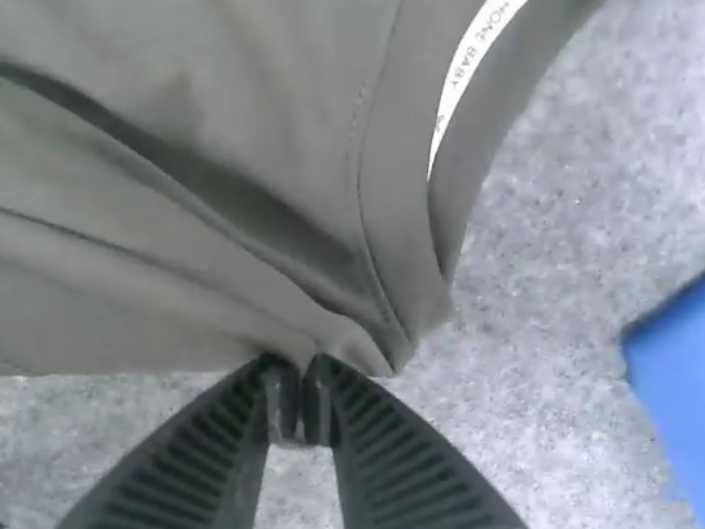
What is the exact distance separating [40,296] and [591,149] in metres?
0.163

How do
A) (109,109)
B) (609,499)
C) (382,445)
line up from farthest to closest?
1. (609,499)
2. (109,109)
3. (382,445)

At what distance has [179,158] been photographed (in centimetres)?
14.1

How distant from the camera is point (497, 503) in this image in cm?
8.7

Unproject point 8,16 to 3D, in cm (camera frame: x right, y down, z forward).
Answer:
(-7.5, -5.4, 12.6)

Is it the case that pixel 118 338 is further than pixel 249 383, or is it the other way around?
pixel 118 338

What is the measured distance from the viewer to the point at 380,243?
15.6cm

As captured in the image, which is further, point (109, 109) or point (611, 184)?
point (611, 184)

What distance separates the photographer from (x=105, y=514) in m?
0.080

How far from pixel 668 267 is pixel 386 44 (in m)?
0.129

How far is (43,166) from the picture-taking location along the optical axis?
0.134 metres

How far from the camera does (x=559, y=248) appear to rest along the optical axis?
0.637 ft

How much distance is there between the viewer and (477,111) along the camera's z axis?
15.7 centimetres

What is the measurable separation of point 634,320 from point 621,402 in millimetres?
32

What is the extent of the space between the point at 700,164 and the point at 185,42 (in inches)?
6.53

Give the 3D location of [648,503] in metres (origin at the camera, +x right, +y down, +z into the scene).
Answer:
(0.117, 0.095, 0.237)

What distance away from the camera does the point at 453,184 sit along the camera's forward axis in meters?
0.160

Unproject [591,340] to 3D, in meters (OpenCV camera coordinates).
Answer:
(0.083, 0.026, 0.208)

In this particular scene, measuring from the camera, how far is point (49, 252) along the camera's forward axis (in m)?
0.136

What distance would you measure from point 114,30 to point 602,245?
158 mm

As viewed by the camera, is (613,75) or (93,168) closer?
(93,168)

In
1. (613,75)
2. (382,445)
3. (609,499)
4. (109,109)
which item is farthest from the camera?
(609,499)

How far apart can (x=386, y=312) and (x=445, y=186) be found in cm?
3.8
